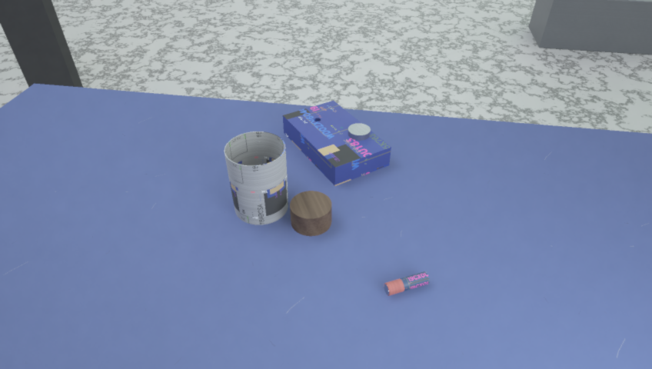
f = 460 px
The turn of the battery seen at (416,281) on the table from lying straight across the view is 20 degrees.
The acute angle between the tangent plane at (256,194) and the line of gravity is 1 degree.
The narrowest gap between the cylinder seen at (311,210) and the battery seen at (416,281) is 0.110m.
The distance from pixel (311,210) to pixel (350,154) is 0.125m.
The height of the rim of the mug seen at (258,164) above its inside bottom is 0.088m.
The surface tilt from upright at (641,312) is 90 degrees.
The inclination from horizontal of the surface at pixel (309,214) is 0 degrees.
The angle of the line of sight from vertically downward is 51 degrees.
